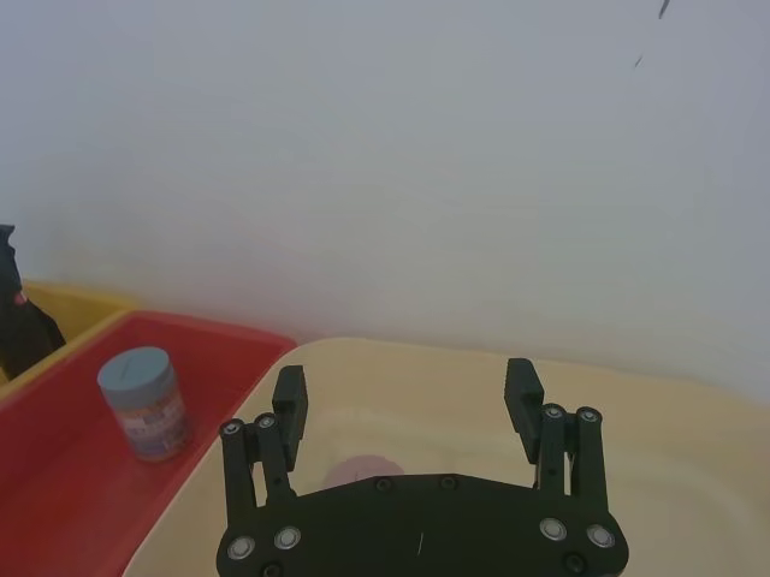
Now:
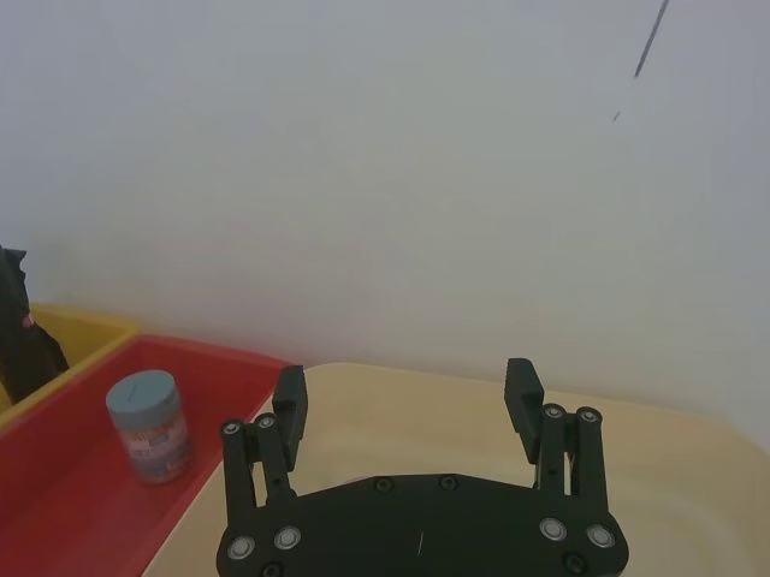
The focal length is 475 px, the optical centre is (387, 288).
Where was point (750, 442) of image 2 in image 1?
[765, 419]
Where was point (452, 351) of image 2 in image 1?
[455, 325]
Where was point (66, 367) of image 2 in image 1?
[61, 342]
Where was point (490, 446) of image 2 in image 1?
[493, 422]
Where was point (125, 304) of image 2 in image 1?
[119, 280]
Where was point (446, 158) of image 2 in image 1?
[448, 120]
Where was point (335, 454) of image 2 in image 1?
[334, 431]
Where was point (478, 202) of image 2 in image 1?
[481, 168]
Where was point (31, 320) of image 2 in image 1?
[24, 297]
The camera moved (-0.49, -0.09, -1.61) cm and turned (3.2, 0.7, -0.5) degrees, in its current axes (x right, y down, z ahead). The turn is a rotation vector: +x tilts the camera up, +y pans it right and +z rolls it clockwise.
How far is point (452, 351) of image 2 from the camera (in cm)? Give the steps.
Same point in image 1: (455, 325)
Lens distortion: small
Corrected for the turn = (455, 325) rotated by (-3.2, -0.7, 0.5) degrees = (449, 352)
Parallax in x = 449 - 452 = -3 px, too small to triangulate
Depth by eye: about 40.8 cm
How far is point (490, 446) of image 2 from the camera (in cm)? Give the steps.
Same point in image 1: (493, 422)
Lens distortion: small
Corrected for the turn = (493, 422) rotated by (-3.2, -0.7, 0.5) degrees = (487, 452)
Parallax in y = 452 - 446 = 6 px, too small to triangulate
Depth by eye: about 38.6 cm
